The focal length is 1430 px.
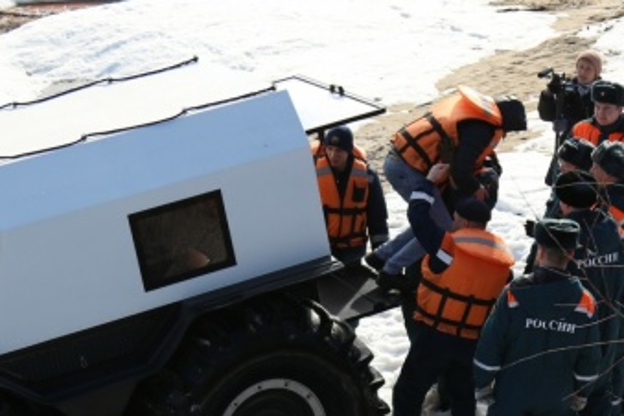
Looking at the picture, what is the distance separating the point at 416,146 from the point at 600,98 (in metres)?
1.10

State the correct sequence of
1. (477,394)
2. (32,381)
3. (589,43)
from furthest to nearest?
(589,43) > (477,394) > (32,381)

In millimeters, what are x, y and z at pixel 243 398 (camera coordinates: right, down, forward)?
(-322, 902, 6752)

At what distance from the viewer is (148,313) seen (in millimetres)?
6709

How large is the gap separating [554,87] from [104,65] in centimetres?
645

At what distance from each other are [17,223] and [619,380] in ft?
11.2

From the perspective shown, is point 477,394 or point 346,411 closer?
point 346,411

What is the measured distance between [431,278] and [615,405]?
1327mm

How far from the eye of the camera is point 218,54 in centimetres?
1477

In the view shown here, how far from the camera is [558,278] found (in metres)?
6.74

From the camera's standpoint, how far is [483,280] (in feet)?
24.2

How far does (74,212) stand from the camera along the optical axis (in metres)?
6.45

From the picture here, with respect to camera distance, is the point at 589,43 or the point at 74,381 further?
the point at 589,43

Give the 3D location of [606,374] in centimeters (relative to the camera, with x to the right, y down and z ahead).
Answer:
(151, 85, 724)

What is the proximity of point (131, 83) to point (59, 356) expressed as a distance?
1.76m

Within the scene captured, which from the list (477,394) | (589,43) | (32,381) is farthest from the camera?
(589,43)

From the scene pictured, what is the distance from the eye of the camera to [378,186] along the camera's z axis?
8429 mm

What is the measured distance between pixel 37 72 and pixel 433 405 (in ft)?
24.9

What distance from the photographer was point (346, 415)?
22.8 feet

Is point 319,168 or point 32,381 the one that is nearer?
point 32,381

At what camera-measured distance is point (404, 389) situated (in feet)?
25.4

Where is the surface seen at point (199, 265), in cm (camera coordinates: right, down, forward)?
(-53, 28, 680)

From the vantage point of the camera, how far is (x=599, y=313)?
732cm
